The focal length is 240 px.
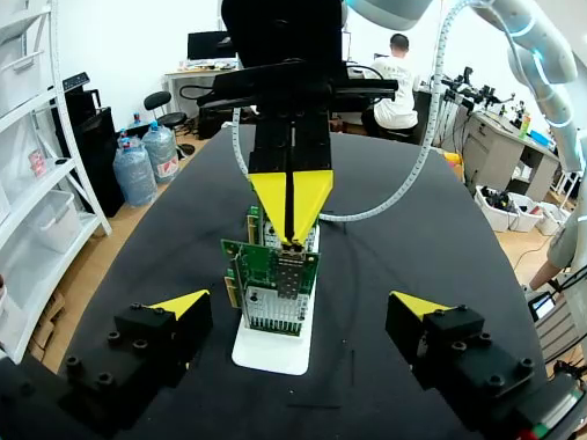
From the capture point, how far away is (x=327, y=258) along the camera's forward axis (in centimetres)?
34.0

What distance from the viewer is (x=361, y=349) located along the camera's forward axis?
0.788 feet

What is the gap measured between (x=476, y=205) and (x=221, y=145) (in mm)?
659

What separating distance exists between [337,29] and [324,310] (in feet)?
0.915

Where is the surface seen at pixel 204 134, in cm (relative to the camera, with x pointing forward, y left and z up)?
(237.8, 96.1, 90.0)

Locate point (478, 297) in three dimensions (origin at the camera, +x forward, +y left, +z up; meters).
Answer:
(0.282, -0.283, -0.124)

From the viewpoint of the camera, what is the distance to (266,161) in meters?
0.132

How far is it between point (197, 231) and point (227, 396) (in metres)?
0.250

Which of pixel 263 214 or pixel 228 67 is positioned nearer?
pixel 263 214

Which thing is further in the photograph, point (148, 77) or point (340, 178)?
point (148, 77)

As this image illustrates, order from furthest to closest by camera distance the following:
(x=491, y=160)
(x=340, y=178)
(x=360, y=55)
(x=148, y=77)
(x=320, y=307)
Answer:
(x=360, y=55)
(x=148, y=77)
(x=491, y=160)
(x=340, y=178)
(x=320, y=307)

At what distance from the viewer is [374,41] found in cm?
213.8

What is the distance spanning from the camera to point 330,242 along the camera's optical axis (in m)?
0.363

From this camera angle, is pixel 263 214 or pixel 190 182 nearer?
pixel 263 214

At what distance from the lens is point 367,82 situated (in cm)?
13.7

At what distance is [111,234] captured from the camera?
4.231 feet

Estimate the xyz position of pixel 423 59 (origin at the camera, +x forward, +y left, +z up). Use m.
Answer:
(2.145, -1.555, 1.899)

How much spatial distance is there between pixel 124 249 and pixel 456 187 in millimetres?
721

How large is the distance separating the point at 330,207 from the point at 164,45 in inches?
104.82

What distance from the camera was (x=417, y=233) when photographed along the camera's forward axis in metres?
0.385

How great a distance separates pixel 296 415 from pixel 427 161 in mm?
668

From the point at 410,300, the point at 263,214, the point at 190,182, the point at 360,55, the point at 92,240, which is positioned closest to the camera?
the point at 410,300

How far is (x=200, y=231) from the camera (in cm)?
36.6
